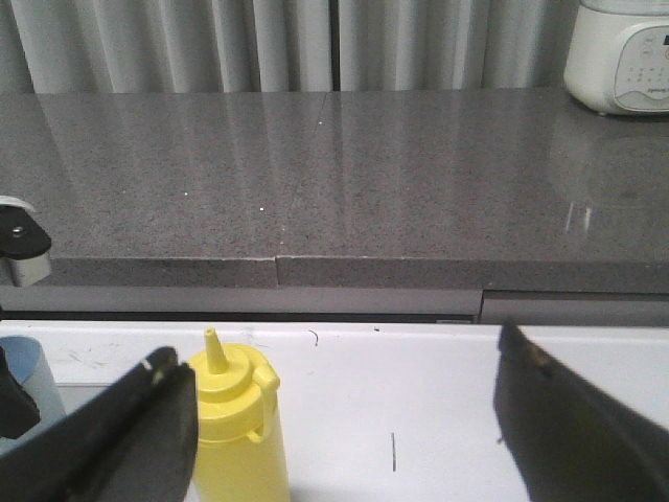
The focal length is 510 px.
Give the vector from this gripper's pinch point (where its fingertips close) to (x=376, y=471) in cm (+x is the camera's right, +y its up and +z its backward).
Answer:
(3.5, -16.3, -31.8)

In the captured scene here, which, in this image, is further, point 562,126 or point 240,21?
point 240,21

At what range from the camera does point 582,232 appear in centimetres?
56.6

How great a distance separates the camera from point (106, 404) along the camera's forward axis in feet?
0.28

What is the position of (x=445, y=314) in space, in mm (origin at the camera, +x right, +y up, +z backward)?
(130, -86, -587)

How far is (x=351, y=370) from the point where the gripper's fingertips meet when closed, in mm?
428

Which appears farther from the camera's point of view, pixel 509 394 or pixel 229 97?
pixel 229 97

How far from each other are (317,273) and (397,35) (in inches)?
25.42

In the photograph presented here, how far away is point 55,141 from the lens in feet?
2.78

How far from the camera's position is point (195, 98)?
102.0 cm

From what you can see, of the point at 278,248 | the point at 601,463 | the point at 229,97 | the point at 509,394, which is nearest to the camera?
the point at 601,463

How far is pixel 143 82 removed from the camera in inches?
44.30

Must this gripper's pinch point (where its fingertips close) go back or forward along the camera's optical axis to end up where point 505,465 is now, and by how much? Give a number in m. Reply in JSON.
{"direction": "forward", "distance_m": 0.318}

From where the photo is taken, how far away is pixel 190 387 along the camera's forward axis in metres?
0.11

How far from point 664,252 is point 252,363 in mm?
444

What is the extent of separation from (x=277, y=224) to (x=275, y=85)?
1.901ft

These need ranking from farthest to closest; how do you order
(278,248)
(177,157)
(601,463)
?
(177,157) → (278,248) → (601,463)

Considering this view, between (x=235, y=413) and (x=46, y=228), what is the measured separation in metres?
0.44

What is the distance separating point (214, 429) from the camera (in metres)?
0.29

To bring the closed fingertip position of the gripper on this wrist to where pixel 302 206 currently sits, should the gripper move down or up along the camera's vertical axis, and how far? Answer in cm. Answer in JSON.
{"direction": "up", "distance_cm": 7.2}

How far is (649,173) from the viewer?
2.242 ft

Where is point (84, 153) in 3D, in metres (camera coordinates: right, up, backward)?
(-0.383, 0.133, -0.805)

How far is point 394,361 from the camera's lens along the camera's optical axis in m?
0.54

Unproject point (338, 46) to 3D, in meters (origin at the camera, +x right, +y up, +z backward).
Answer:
(0.014, 0.390, -1.047)

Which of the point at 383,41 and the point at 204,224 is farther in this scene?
the point at 383,41

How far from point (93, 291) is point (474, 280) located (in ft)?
1.40

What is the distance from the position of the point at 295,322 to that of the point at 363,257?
0.12 m
